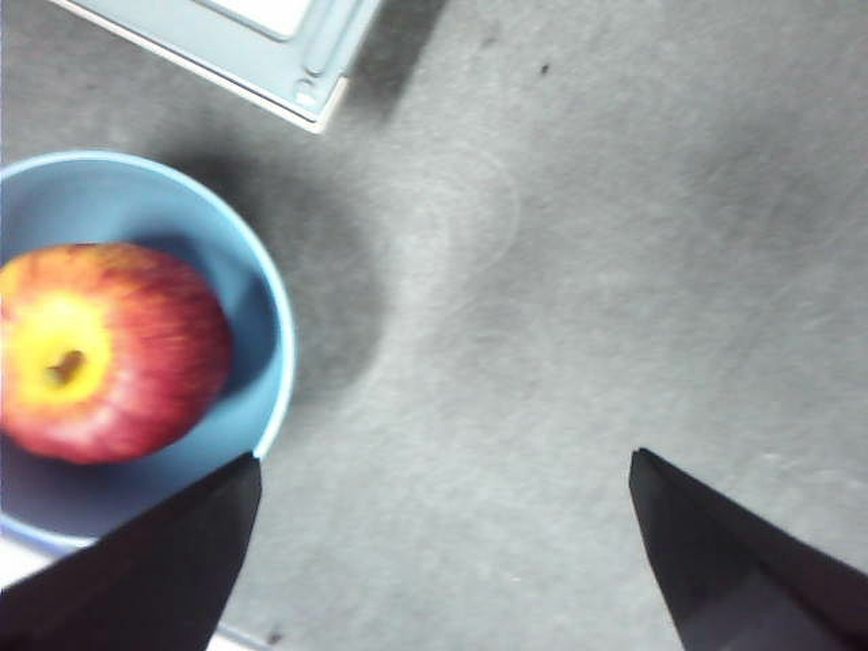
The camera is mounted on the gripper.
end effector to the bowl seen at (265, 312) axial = 11 cm
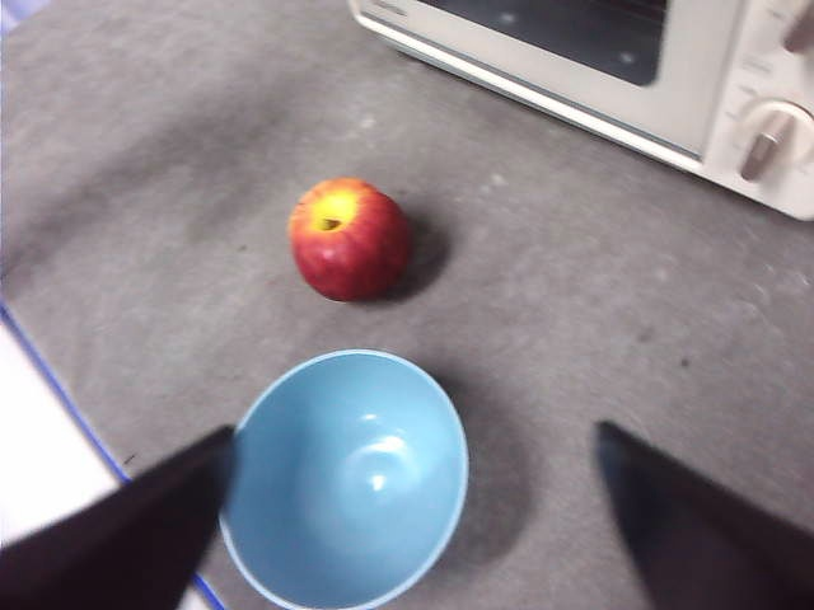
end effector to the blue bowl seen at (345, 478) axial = 16 cm
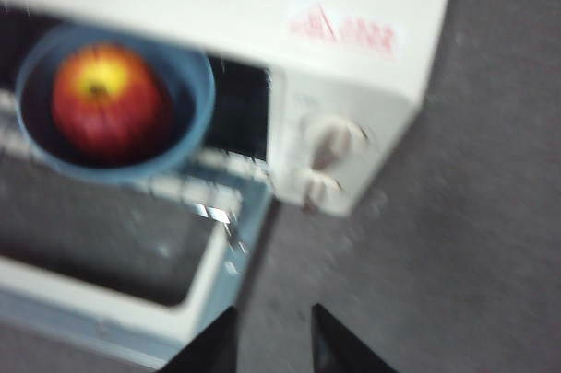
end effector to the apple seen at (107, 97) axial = 16 cm
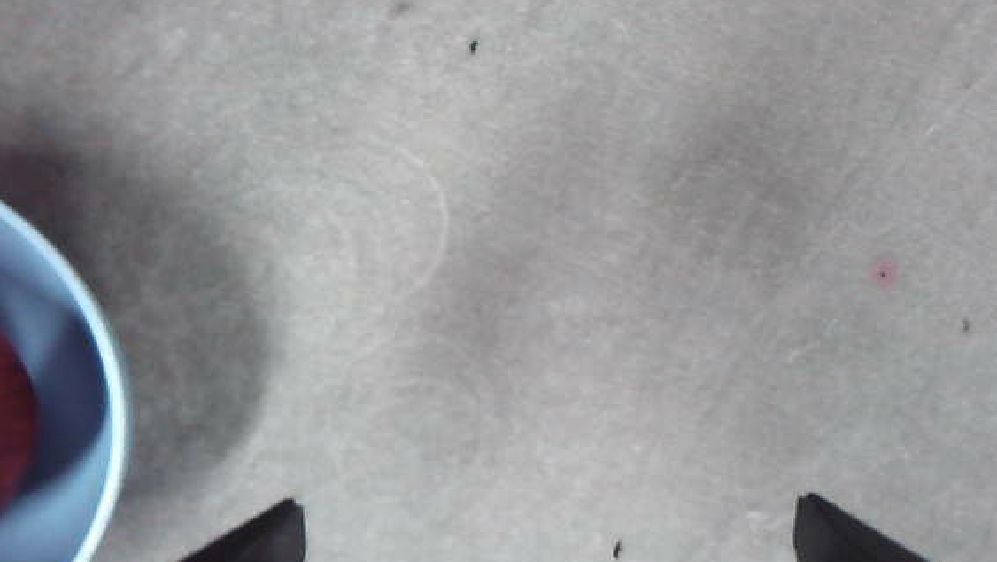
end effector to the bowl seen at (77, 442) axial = 9 cm
